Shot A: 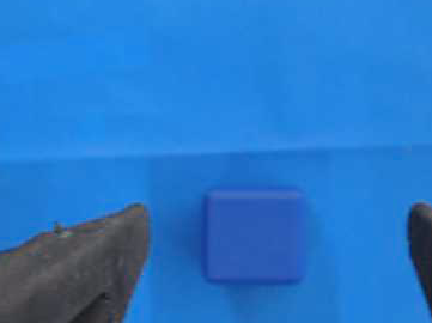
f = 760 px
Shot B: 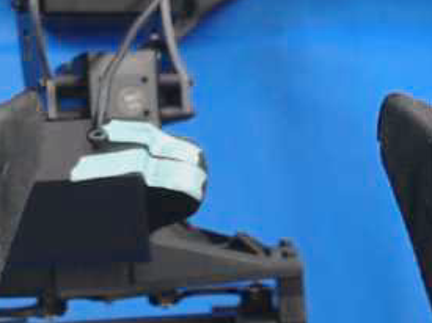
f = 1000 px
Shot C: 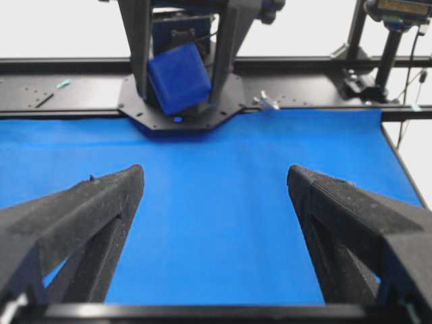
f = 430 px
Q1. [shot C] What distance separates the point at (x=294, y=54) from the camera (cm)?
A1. 85.4 cm

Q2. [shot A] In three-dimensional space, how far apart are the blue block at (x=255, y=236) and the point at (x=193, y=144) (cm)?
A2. 6.7 cm

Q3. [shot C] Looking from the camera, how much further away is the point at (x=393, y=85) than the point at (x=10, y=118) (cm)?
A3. 10.7 cm

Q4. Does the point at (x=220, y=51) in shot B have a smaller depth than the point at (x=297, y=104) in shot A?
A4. no

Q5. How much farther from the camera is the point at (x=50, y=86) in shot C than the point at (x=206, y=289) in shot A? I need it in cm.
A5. 40.9 cm

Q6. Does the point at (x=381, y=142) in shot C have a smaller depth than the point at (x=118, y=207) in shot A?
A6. no

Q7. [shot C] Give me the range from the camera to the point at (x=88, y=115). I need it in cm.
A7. 67.4 cm

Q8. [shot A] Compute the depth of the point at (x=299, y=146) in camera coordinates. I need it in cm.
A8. 35.3 cm

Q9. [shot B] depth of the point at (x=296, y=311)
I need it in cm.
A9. 34.4 cm

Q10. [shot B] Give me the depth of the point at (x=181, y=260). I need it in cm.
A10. 32.5 cm

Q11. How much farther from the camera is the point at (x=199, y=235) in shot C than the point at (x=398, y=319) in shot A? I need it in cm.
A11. 18.2 cm

